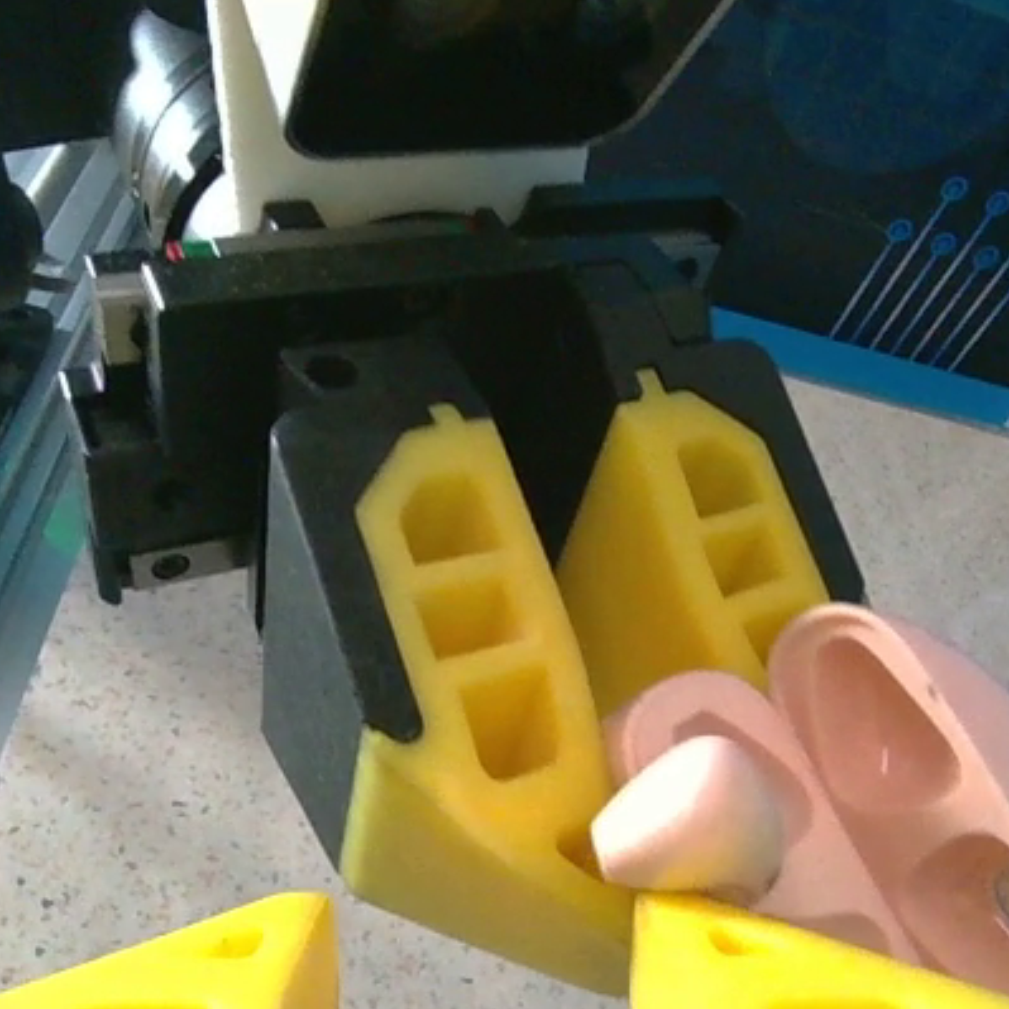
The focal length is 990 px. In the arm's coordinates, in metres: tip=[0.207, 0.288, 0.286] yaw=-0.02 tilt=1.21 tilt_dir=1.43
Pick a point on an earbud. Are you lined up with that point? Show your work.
Earbud: at (689, 813)
Spot straight below the gripper: below the image
Error right in the image ≈ 0.012 m
Error up in the image ≈ 0.005 m
Image right, in the arm's axes = (cos(yaw), sin(yaw)) = (cos(-0.02), sin(-0.02)) = (1.000, -0.020)
Image up, in the arm's axes = (-sin(yaw), cos(yaw)) = (0.020, 1.000)
Move = error right × image right + error up × image up = 0.012 × (1.000, -0.020) + 0.005 × (0.020, 1.000) = (0.012, 0.005) m
New position = tip + move = (0.207, 0.288) + (0.012, 0.005) = (0.219, 0.293) m
Distance to move = √(0.012² + 0.005²) = 0.013 m
Lined up (within 0.02 m)? 0.013 < 0.02, so yes
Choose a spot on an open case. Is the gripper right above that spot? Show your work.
Open case: at (934, 792)
Spot straight below the gripper: below the image
Error right in the image ≈ 0.041 m
Error up in the image ≈ 0.012 m
Image right, in the arm's axes = (cos(yaw), sin(yaw)) = (cos(-0.02), sin(-0.02)) = (1.000, -0.020)
Image up, in the arm's axes = (-sin(yaw), cos(yaw)) = (0.020, 1.000)
Move = error right × image right + error up × image up = 0.041 × (1.000, -0.020) + 0.012 × (0.020, 1.000) = (0.041, 0.011) m
New position = tip + move = (0.207, 0.288) + (0.041, 0.011) = (0.248, 0.299) m
Distance to move = √(0.041² + 0.011²) = 0.042 m
Lined up (within 0.02 m)? 0.042 ≥ 0.02, so no
